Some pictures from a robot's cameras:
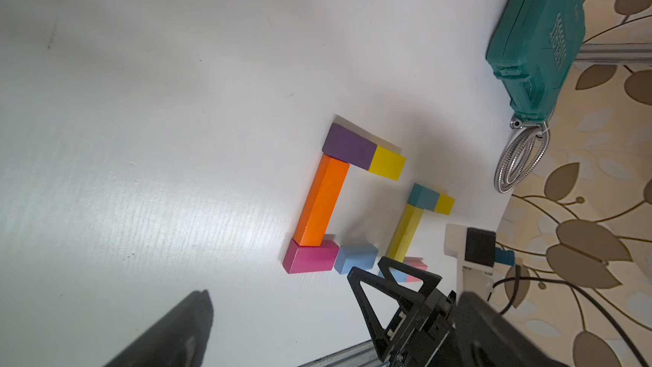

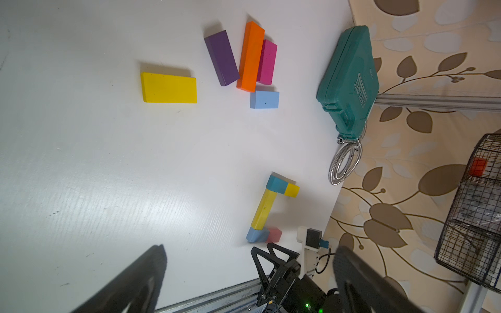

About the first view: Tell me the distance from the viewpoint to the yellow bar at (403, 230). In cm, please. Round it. 37 centimetres
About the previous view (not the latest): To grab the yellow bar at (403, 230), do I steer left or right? right
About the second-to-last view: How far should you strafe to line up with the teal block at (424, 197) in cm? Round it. 13 centimetres to the right
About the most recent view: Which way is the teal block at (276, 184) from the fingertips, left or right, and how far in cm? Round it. 6 centimetres to the right
